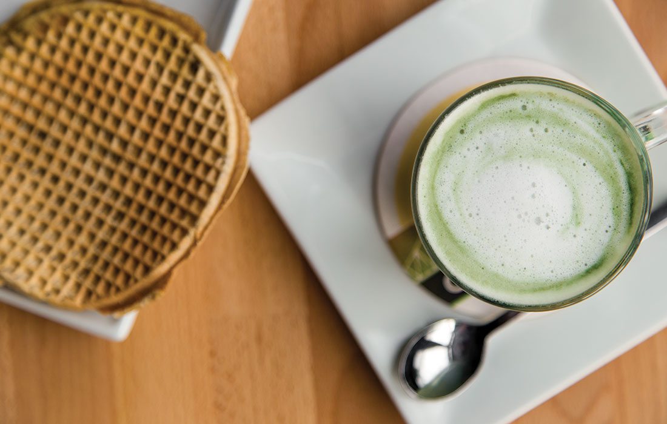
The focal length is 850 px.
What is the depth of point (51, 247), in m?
0.315
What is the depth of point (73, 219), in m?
0.312
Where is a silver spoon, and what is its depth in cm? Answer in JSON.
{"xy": [445, 356], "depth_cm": 33.1}
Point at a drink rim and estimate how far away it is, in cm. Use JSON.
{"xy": [608, 111], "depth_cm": 28.2}
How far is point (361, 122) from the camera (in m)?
0.325
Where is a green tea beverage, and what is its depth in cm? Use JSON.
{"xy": [529, 194], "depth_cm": 28.5}
